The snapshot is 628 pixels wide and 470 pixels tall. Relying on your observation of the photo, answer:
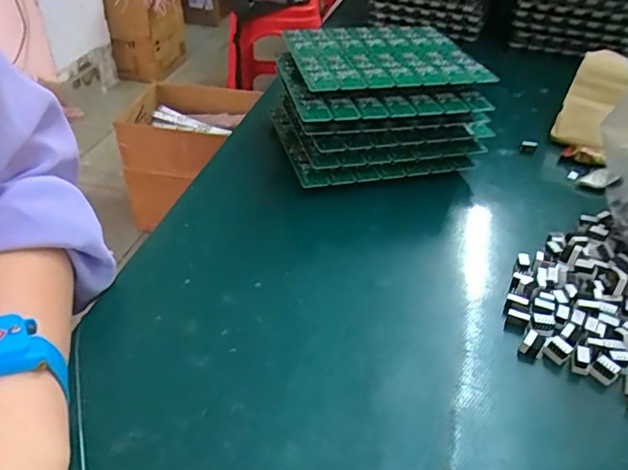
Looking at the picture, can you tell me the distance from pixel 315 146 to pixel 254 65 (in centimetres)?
158.3

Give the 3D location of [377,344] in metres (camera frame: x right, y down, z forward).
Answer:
(0.037, 0.064, 0.310)

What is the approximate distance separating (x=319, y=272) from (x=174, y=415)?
0.13 metres

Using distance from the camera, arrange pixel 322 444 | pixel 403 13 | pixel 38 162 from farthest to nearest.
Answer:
pixel 403 13 → pixel 38 162 → pixel 322 444

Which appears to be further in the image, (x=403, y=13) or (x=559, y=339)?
(x=403, y=13)

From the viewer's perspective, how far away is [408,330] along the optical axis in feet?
1.05

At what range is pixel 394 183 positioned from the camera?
43.6 cm

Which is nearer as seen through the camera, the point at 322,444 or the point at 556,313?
the point at 322,444

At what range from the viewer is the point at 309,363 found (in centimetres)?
29.8

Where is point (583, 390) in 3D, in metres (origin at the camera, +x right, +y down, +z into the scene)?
(0.153, 0.088, 0.302)

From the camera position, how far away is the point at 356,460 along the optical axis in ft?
0.84

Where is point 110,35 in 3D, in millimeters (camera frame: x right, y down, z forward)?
(-735, -723, 1927)

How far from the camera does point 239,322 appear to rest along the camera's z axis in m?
0.32

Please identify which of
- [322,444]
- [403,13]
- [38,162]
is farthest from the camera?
[403,13]

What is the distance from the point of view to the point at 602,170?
46.5cm

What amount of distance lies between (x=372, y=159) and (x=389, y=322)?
148 millimetres

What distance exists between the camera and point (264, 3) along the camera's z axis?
1.53 metres

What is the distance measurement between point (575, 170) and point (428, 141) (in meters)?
0.15

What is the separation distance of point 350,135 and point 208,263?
145 millimetres

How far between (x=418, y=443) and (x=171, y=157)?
3.535ft

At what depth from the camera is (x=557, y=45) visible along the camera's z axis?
718 millimetres

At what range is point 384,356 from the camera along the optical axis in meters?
0.30

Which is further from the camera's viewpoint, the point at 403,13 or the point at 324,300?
the point at 403,13
